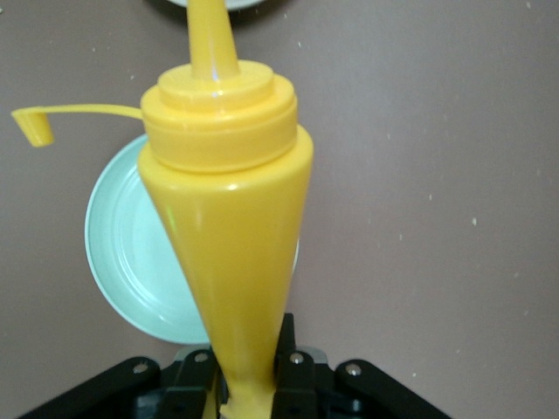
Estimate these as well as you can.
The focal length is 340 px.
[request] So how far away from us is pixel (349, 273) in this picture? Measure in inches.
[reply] About 12.6 inches
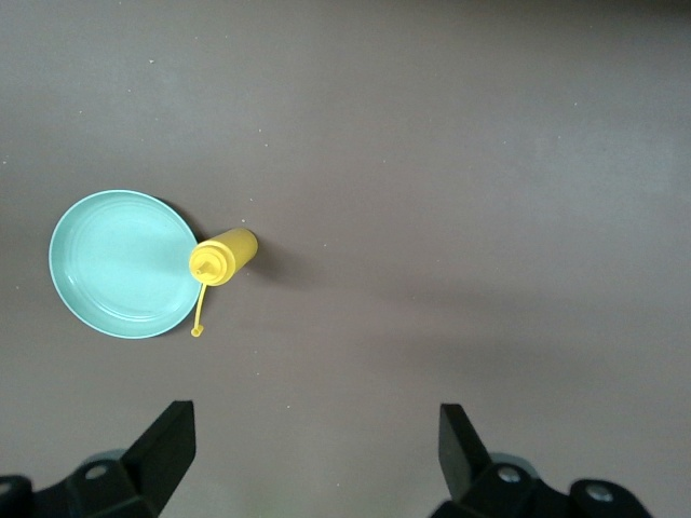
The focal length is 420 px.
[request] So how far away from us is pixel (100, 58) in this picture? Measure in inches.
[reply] About 20.2 inches
